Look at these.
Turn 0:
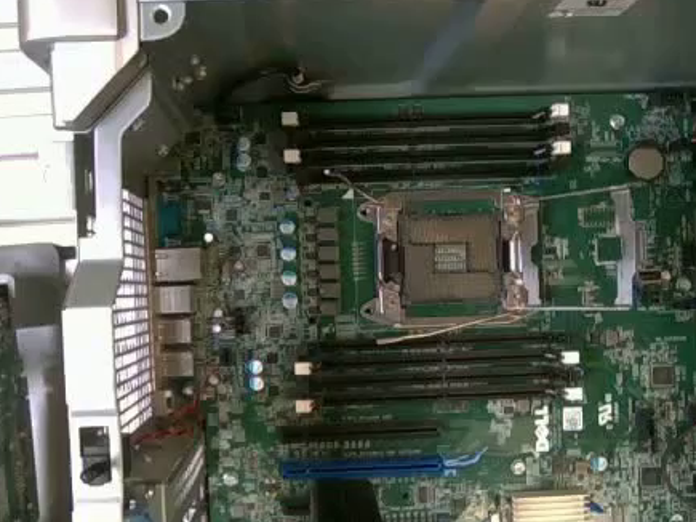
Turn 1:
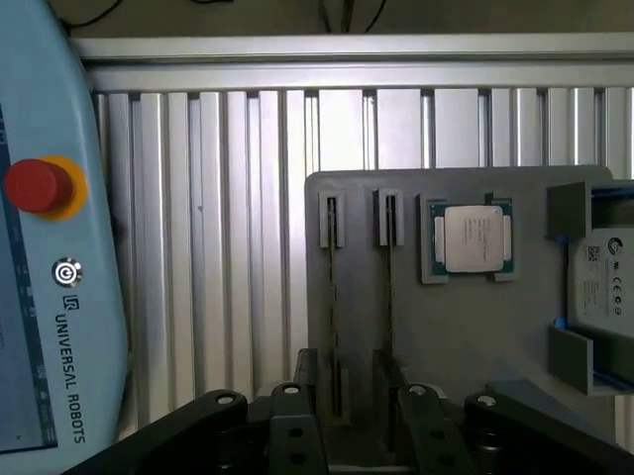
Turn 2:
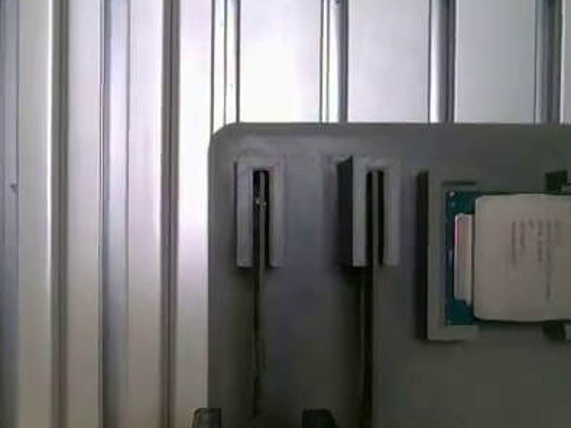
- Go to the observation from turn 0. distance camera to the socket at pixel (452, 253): 14 inches.
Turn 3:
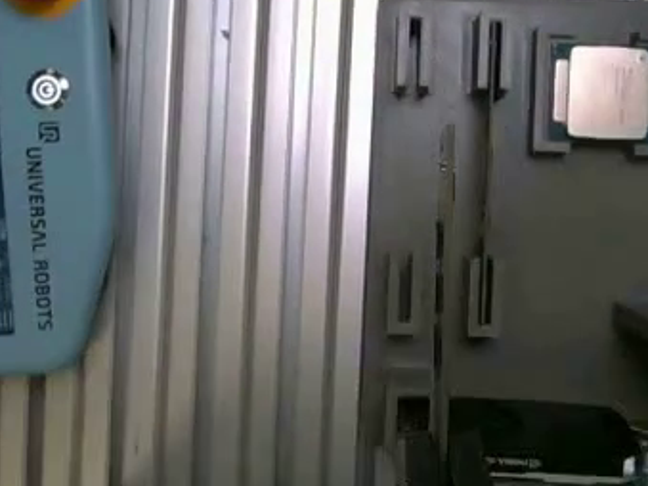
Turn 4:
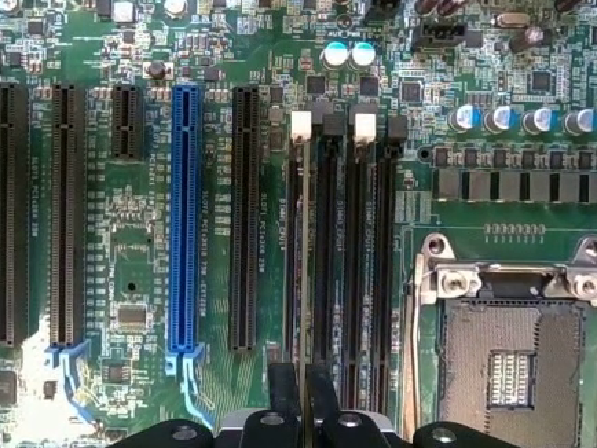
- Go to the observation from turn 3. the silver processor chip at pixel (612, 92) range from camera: 13 inches.
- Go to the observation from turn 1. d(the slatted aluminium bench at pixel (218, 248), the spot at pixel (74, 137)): 4 inches.
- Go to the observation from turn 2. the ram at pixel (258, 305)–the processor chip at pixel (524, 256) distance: 4 inches.
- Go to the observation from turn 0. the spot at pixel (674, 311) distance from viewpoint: 15 inches.
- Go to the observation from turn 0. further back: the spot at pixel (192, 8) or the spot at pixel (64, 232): The spot at pixel (64, 232).
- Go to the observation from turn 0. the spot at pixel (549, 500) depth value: 14 inches.
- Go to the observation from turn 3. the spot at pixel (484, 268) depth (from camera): 13 inches.
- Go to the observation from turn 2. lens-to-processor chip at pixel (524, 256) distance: 8 inches.
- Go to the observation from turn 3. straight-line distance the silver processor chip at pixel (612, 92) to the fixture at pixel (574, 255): 3 inches.
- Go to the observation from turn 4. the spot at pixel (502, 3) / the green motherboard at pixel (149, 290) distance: 6 inches.
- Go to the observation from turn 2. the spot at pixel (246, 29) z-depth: 8 inches.
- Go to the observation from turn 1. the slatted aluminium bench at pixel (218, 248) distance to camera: 10 inches.
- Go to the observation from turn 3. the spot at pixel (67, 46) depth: 13 inches.
